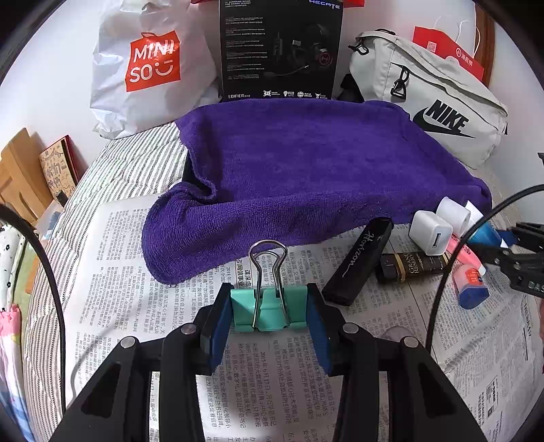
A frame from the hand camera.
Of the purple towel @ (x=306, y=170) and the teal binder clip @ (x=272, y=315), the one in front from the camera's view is the teal binder clip.
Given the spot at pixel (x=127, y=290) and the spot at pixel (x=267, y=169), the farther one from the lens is the spot at pixel (x=267, y=169).
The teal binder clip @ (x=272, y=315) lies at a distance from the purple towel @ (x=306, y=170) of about 14.0cm.
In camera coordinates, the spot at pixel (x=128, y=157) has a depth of 23.1cm.
